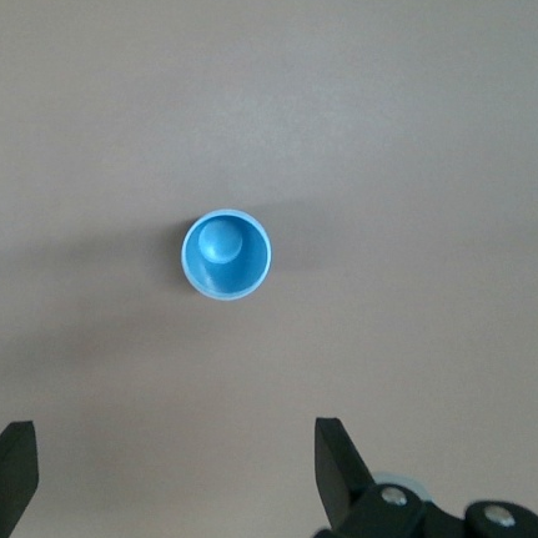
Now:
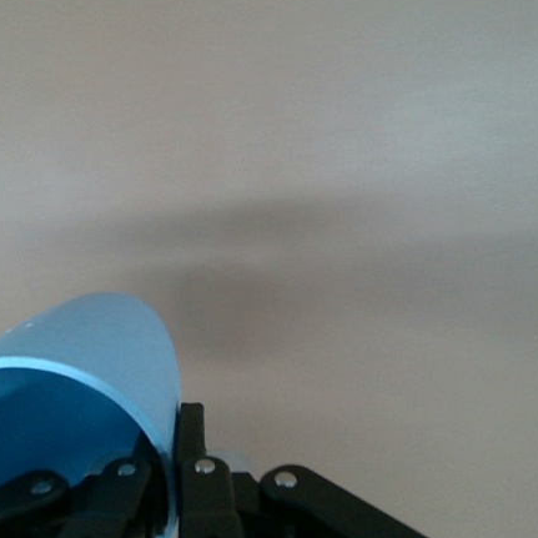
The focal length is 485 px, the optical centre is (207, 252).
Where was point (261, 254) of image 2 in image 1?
[63, 234]
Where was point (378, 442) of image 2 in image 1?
[161, 360]
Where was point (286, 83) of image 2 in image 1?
[68, 109]
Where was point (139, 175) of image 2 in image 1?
out of view
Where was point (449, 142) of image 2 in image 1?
[181, 148]
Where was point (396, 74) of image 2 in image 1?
[142, 103]
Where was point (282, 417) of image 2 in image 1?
[92, 355]
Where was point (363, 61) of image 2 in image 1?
[120, 95]
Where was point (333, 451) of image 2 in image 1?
[132, 373]
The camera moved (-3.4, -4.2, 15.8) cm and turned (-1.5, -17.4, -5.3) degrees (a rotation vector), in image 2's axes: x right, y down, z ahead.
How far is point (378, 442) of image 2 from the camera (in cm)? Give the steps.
Same point in image 1: (161, 360)
Lens distortion: small
Corrected for the turn = (161, 360) rotated by (1.5, 17.4, 5.3) degrees = (300, 350)
Disparity in y = 350 - 442 = -92 px
Pixels from centre = 350 - 252 = 98 px
Depth = (focal length * move down - pixels from centre * move ahead) / disparity = (485 * (-4.2) - 98 * 15.8) / (-92) = (-2037 - 1548.4) / (-92) = -3585.4 / (-92) = 39.0 cm
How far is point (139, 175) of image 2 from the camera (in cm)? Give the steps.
Same point in image 1: out of view, so can't triangulate
Depth: about 41.0 cm
